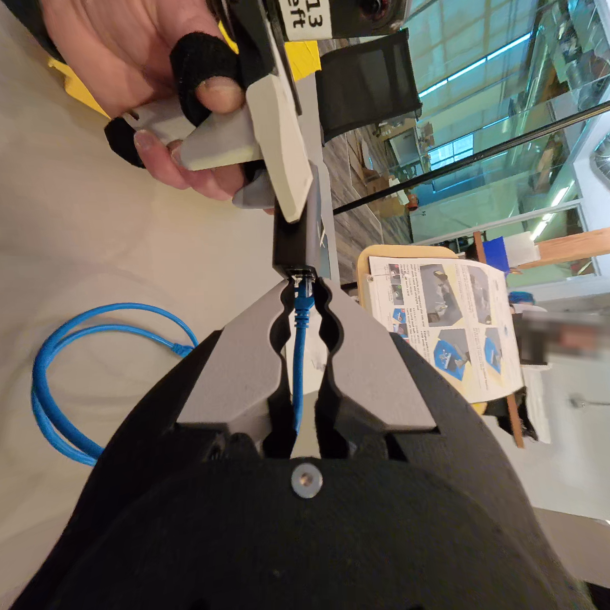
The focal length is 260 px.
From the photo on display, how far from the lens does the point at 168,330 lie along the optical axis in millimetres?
315

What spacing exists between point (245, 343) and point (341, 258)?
2.689m

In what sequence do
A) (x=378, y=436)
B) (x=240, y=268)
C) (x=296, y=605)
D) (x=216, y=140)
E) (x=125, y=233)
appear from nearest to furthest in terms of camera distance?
1. (x=296, y=605)
2. (x=378, y=436)
3. (x=216, y=140)
4. (x=125, y=233)
5. (x=240, y=268)

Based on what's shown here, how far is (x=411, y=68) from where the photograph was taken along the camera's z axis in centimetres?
112.2

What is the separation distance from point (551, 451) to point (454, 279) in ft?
15.230

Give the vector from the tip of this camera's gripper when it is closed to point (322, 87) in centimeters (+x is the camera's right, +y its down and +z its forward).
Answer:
(8.4, -101.3, 105.5)

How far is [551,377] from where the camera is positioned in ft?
11.543

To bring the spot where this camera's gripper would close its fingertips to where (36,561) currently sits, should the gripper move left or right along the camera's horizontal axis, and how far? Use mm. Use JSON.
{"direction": "left", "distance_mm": 207}

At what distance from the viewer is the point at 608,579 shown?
410.8 centimetres

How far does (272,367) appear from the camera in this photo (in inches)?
3.09

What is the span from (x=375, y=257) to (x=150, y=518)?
490 mm

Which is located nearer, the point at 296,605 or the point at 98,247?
the point at 296,605

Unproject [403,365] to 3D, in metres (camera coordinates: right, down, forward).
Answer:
(0.031, 0.019, 0.080)

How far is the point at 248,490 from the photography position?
4.8cm

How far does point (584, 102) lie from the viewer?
8.930 ft

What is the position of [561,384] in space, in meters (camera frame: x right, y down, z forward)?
(3.470, 1.075, 3.457)

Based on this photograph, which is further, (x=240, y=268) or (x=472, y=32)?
(x=472, y=32)

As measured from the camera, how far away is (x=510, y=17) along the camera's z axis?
168.39 inches

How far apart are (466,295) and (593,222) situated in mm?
4035

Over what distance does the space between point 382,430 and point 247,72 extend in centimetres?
14.0

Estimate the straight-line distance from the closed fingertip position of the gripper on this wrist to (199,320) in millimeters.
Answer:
251

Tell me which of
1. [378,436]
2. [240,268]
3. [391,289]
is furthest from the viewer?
[391,289]

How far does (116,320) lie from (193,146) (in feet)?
0.740

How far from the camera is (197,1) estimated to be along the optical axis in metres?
0.115

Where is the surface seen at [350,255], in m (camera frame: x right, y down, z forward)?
(0.521, -0.569, 2.947)

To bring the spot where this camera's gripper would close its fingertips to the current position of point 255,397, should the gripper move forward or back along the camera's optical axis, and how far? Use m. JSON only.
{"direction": "back", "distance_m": 0.083}

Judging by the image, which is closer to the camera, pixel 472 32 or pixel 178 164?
pixel 178 164
